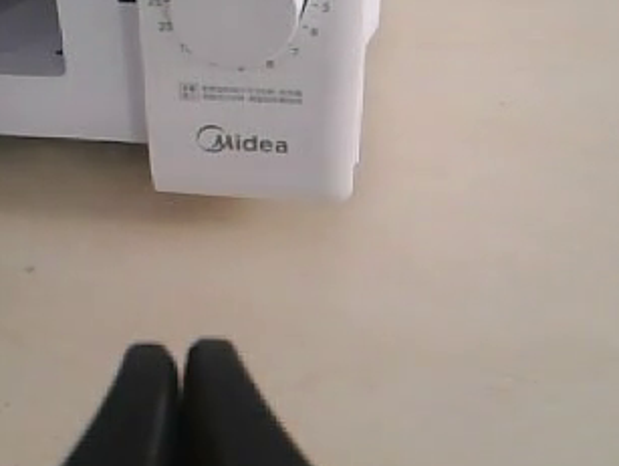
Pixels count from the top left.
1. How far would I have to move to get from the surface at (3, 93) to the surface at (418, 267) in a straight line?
19 cm
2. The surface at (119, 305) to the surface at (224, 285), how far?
4 cm
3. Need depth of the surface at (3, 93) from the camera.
41 cm
